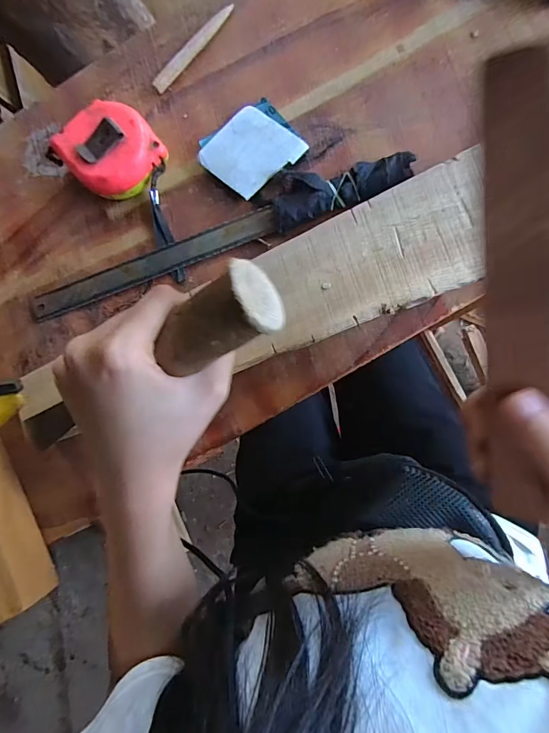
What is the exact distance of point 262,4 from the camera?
12.17 inches

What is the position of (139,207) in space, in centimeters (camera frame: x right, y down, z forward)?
(-10.7, -12.6, 30.7)

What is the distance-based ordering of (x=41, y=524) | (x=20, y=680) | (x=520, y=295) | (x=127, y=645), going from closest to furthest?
(x=520, y=295), (x=127, y=645), (x=41, y=524), (x=20, y=680)

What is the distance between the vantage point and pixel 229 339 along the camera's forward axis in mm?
176

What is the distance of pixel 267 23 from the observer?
1.011 feet

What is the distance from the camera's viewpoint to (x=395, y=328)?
0.909 feet

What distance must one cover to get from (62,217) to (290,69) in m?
0.22

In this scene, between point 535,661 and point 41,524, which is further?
point 41,524

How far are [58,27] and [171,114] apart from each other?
796 millimetres

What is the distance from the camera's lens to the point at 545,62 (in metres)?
0.13

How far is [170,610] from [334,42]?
434 millimetres

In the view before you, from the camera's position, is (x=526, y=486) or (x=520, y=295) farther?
(x=526, y=486)

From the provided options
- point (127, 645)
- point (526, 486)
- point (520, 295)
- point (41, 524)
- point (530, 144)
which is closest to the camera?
point (530, 144)

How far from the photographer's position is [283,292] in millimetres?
267

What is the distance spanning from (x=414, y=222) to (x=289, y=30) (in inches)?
7.67

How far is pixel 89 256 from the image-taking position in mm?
309

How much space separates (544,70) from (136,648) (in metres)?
0.38

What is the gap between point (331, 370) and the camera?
28.0 cm

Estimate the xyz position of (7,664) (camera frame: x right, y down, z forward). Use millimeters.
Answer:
(-831, 927, 1203)

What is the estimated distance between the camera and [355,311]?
0.26 meters

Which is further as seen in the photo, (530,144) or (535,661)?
(535,661)

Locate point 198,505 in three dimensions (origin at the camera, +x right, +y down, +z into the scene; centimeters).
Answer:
(-22.7, 41.8, 116.4)

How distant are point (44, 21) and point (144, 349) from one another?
101.7cm
